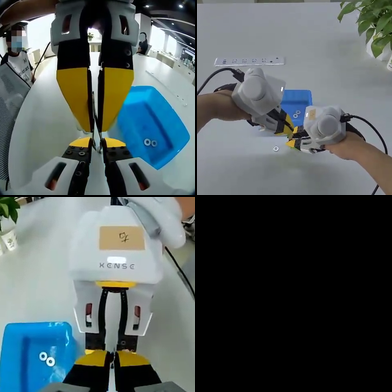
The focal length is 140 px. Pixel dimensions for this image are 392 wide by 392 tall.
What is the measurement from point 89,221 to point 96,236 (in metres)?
0.015

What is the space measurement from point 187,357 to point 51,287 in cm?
31.8

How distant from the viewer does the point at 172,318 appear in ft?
0.754

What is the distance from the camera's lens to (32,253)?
0.405m

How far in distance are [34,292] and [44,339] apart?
128 millimetres

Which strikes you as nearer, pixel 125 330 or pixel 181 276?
pixel 125 330

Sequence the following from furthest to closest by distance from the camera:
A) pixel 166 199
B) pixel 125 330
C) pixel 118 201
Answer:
pixel 125 330, pixel 118 201, pixel 166 199

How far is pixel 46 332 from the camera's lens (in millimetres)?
203

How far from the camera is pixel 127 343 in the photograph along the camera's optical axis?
145 millimetres

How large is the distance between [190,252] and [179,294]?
1752 mm

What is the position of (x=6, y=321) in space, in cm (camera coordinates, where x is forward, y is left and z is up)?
(25.3, 20.9, -6.2)

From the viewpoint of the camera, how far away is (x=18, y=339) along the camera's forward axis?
211 mm

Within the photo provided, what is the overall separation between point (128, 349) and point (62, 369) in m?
0.119

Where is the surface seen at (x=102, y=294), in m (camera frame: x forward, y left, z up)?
(0.142, -0.005, 0.001)

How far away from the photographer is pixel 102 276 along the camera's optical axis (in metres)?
0.077

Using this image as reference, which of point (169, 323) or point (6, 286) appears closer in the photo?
point (169, 323)

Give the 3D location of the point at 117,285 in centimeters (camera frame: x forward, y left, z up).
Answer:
(8.3, -1.3, 0.6)

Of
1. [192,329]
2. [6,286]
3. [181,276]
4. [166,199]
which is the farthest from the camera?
[6,286]

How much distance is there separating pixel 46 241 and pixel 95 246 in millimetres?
442

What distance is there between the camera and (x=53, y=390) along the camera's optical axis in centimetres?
5.2

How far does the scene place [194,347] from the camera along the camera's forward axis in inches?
7.35

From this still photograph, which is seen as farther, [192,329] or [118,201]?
[192,329]

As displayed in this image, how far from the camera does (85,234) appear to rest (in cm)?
7.6
